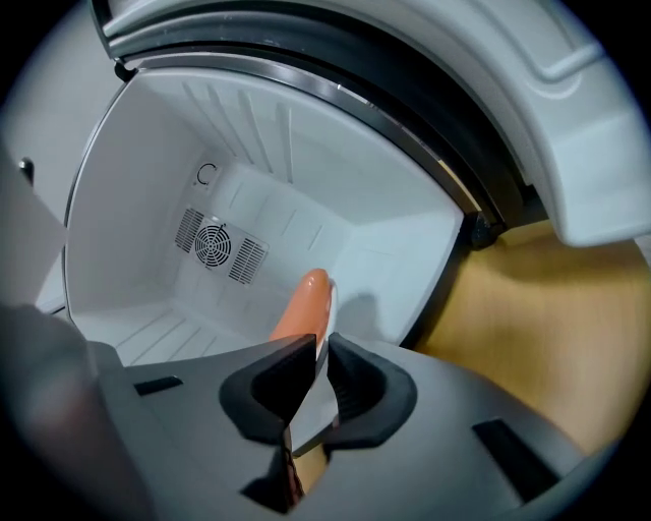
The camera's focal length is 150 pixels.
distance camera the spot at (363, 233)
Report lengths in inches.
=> Roughly 10.4in.
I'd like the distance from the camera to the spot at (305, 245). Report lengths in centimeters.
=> Roughly 29.0cm.
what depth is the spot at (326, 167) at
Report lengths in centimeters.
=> Roughly 15.2cm.
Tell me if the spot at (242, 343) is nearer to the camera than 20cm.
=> No.
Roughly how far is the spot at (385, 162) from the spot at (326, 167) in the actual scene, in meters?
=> Roughly 0.070m.
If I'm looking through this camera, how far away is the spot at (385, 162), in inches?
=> Roughly 4.1in.
